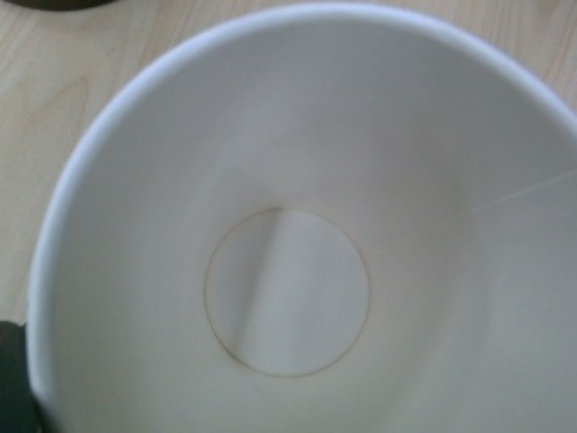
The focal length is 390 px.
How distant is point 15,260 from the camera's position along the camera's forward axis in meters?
0.13

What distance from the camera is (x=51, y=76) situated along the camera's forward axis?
0.468ft

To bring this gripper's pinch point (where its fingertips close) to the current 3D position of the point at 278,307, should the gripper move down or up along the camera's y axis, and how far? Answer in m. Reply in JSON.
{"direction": "down", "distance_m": 0.019}

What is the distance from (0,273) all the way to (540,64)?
0.22 meters

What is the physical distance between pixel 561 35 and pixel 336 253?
142mm

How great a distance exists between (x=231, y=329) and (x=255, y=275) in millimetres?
17

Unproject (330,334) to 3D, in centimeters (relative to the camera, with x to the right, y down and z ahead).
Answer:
(1.2, 3.4, 11.2)

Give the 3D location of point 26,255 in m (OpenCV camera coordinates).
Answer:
(-0.091, 0.013, 0.130)

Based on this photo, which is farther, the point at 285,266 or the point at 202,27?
the point at 202,27

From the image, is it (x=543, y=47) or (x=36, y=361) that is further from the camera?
(x=543, y=47)

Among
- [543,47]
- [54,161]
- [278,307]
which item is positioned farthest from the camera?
[543,47]

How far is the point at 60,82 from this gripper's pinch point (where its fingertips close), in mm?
111

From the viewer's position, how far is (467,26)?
0.17m

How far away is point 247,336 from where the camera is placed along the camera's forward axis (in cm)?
11.0

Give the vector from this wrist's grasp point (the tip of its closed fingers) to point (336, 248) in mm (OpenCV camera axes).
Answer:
(11, 2, 7)

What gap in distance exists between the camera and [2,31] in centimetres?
14.4

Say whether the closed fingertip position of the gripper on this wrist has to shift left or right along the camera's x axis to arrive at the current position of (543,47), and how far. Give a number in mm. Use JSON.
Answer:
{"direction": "right", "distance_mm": 103}

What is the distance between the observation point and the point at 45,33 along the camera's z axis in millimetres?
146

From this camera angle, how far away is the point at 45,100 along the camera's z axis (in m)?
0.14

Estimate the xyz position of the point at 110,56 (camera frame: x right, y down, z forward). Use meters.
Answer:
(-0.069, -0.062, 0.147)

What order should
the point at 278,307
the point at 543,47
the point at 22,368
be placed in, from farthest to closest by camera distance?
the point at 543,47, the point at 278,307, the point at 22,368

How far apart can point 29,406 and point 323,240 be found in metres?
0.09

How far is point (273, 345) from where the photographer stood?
0.11 m

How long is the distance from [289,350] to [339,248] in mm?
34

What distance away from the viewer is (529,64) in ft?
0.54

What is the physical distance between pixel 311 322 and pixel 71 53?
133mm
